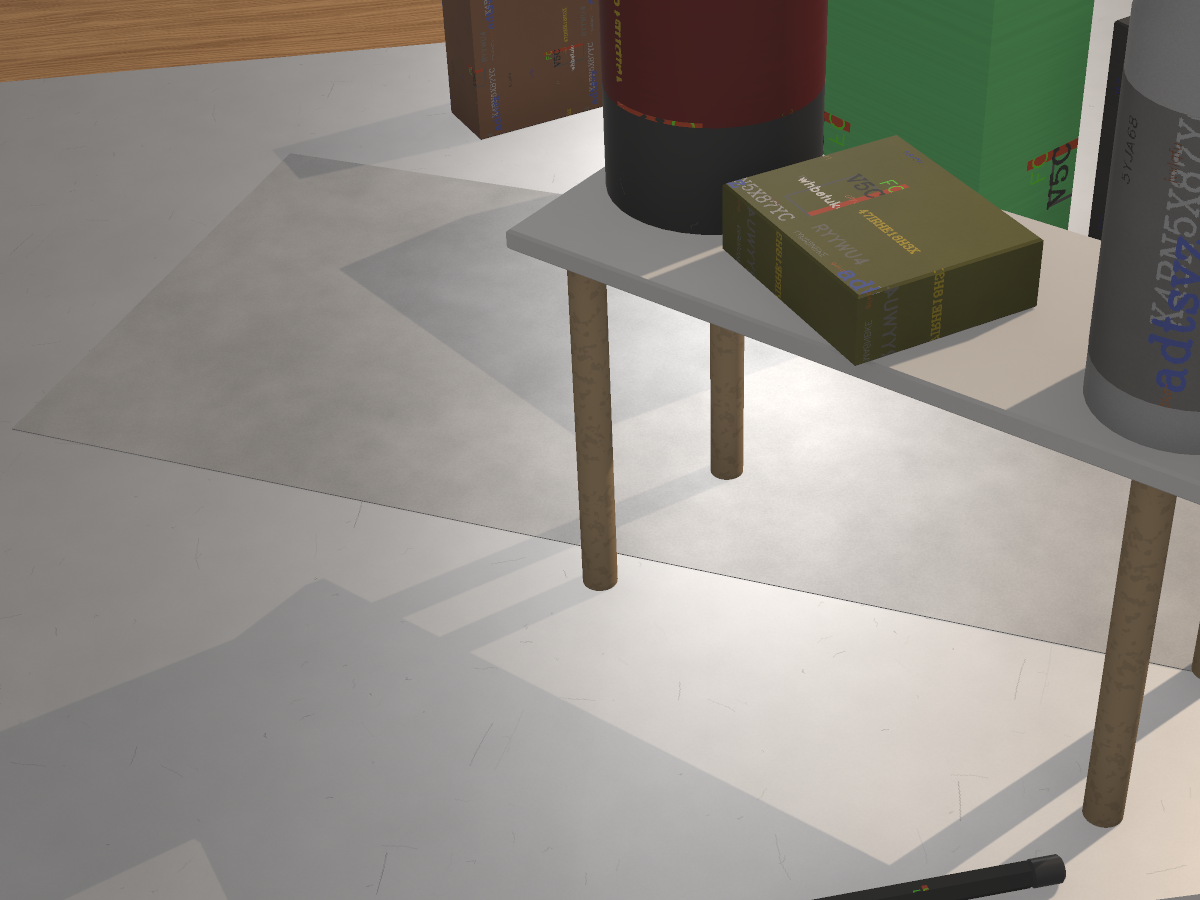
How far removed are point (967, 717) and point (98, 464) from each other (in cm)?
37.5

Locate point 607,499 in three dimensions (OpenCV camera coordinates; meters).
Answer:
(0.003, 0.018, 0.749)

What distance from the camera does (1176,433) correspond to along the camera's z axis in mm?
577

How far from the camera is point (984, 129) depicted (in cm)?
88.4

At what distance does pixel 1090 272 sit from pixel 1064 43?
0.266 m

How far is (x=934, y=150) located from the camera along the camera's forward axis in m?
0.914

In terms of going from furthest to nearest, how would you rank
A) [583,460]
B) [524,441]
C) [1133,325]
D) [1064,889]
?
[524,441]
[583,460]
[1064,889]
[1133,325]

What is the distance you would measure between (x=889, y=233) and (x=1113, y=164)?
0.092m

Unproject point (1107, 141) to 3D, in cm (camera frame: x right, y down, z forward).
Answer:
(22.8, -13.8, 91.5)

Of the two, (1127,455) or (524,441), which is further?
(524,441)

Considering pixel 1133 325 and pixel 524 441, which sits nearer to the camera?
pixel 1133 325

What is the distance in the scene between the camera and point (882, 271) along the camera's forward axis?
61.7 cm

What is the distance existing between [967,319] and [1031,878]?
0.177 meters

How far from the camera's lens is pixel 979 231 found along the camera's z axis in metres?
0.634

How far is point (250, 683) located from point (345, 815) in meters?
0.078

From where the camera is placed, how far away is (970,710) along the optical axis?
71.4 cm

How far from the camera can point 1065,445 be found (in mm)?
592

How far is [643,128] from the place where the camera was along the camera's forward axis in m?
0.674

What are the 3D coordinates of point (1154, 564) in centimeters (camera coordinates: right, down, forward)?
(16.4, 3.4, 60.2)

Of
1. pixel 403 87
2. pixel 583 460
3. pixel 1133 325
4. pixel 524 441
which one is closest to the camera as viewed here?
pixel 1133 325

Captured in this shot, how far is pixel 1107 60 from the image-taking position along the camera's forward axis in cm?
112.3

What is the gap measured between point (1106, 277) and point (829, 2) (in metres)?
0.391
